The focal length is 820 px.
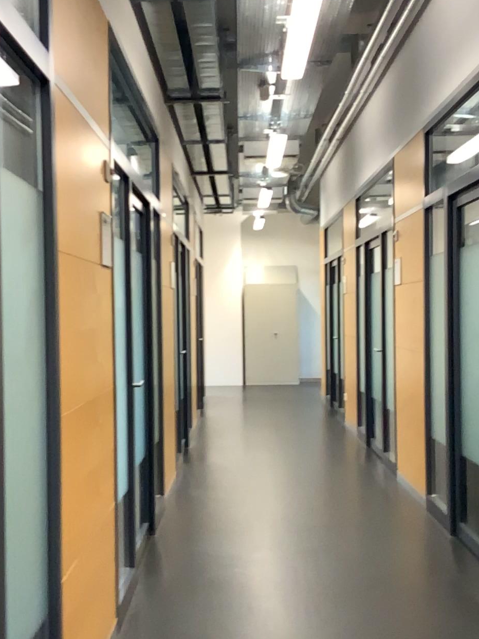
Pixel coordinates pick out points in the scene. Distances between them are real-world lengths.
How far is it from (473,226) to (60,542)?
2.82m

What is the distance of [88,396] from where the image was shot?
3.01 metres

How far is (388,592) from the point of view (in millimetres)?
3947

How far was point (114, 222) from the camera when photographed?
11.5ft

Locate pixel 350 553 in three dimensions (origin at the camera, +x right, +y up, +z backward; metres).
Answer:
(0.61, -1.29, -4.52)

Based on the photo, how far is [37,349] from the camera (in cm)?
236

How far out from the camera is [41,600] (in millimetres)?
2325

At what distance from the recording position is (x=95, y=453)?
10.2ft

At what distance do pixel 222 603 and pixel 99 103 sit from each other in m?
2.31

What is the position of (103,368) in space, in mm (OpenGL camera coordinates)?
(-549, -199, -3279)

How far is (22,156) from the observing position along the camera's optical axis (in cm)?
232

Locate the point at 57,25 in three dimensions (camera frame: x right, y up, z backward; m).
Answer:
(-0.60, 0.97, -2.69)

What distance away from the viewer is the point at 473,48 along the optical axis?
4285 millimetres

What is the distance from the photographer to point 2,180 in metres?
2.26
